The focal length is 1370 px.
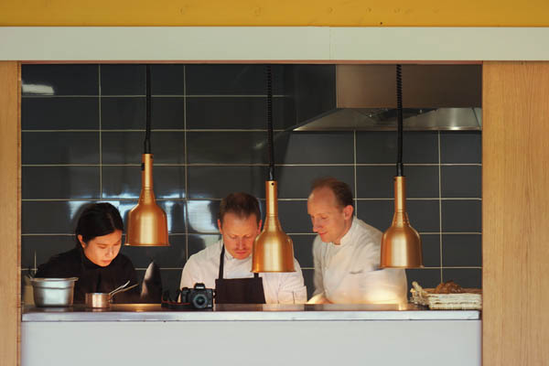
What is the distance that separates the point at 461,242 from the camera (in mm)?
10359

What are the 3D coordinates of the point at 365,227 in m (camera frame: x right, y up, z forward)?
(0.58, -0.28, 8.70)

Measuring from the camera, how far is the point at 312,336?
209 inches

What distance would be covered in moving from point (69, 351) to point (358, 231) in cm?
362

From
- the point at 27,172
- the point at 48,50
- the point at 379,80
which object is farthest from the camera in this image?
the point at 27,172

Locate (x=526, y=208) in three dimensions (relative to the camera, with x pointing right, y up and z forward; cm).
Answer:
(95, -9, 517)

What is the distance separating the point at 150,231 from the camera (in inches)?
220

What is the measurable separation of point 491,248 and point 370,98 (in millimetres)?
1970

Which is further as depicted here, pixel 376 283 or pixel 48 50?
pixel 376 283

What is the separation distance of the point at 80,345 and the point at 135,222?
0.59 meters

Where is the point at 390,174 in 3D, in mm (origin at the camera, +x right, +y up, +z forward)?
(865, 65, 10250)

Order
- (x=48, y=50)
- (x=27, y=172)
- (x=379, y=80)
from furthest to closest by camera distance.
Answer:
(x=27, y=172)
(x=379, y=80)
(x=48, y=50)

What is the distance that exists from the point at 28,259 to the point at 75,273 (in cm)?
124

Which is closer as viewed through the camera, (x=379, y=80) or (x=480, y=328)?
(x=480, y=328)

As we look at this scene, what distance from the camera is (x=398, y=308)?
215 inches

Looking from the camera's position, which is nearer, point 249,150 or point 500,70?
point 500,70

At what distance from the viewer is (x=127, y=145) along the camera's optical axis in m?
10.1

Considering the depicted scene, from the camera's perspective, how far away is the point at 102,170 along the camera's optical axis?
10172mm

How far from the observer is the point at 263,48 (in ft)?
16.5

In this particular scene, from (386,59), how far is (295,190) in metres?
5.17

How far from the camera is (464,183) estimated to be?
10.4 metres

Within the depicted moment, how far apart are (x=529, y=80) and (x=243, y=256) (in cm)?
394

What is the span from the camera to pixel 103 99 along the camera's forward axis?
33.3ft
